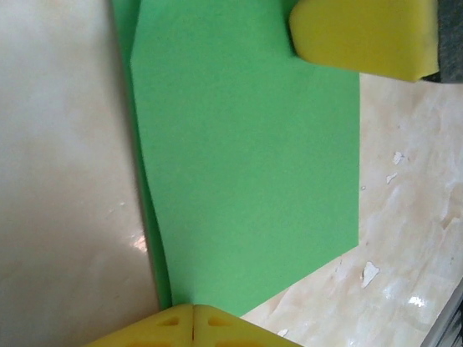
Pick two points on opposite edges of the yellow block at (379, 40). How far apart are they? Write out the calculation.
Real span ≈ 3.7 cm
Edges: (292, 40), (437, 40)
Span in pixels = 437 - 292 = 145 px
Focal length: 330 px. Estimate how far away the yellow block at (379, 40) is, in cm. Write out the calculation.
Depth = focal length × real span / span in pixels = 330 × 3.7 / 145 = 8.4 cm
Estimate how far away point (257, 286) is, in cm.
10.9
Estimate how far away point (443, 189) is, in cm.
19.7
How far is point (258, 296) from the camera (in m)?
0.110
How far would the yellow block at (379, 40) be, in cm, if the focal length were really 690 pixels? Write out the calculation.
Depth = focal length × real span / span in pixels = 690 × 3.7 / 145 = 17.6 cm
